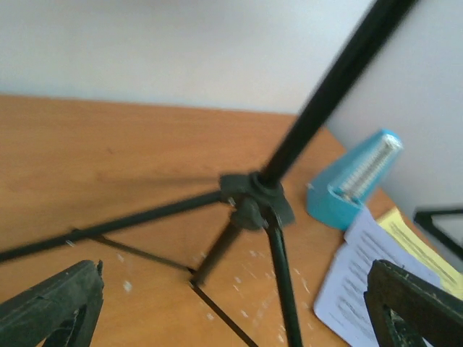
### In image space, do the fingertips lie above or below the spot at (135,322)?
Above.

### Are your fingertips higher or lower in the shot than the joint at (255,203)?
Lower.

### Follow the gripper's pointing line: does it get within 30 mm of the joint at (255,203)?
No

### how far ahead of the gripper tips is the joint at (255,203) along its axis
About 4.5 in.

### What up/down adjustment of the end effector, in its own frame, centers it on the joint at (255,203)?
1.5 in down.

